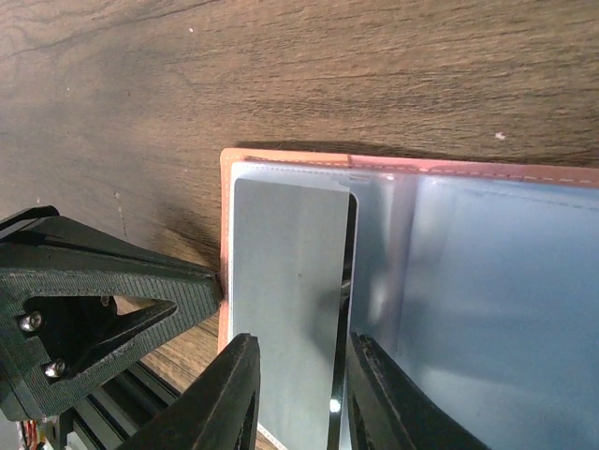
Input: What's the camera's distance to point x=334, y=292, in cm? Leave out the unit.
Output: 10.5
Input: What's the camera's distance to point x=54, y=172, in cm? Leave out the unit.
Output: 26.7
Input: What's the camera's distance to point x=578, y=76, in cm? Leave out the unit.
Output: 7.5
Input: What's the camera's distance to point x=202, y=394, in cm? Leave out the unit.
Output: 6.3
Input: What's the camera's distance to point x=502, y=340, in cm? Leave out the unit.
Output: 8.3
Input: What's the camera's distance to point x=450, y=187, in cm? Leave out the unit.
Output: 8.8
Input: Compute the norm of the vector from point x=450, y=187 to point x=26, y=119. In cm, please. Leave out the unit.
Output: 34.5
